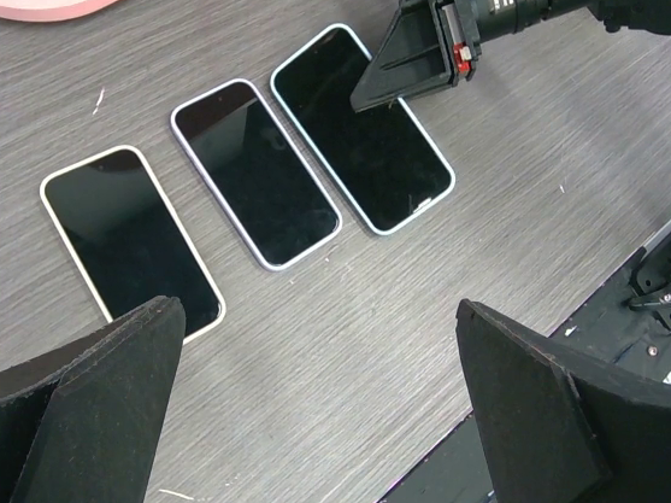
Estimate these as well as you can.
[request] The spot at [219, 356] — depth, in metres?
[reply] 0.346
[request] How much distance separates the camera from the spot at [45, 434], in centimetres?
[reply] 7.4
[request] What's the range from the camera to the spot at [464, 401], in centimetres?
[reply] 39.3
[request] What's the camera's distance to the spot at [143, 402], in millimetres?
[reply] 115
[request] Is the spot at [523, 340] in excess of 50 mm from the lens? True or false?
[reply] True
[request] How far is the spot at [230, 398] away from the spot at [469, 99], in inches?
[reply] 13.5
